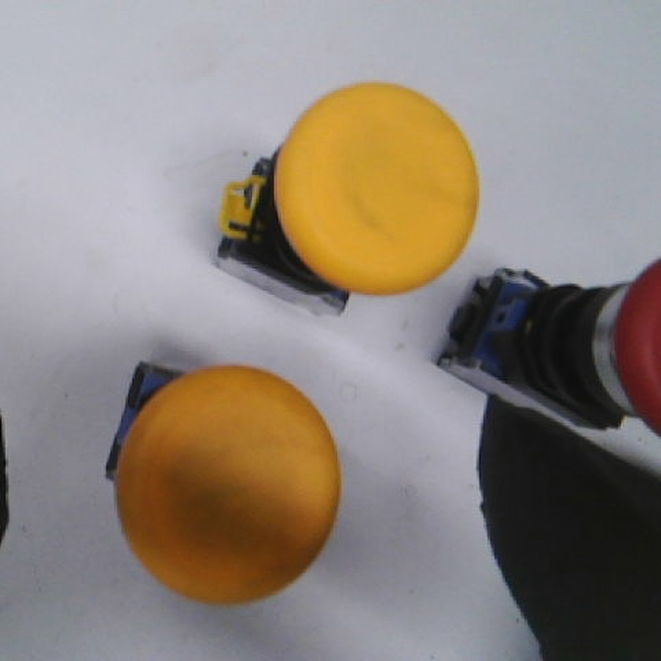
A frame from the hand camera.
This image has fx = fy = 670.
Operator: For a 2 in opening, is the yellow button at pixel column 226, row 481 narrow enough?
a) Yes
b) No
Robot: a)
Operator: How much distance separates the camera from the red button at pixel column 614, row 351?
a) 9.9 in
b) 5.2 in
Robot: b)
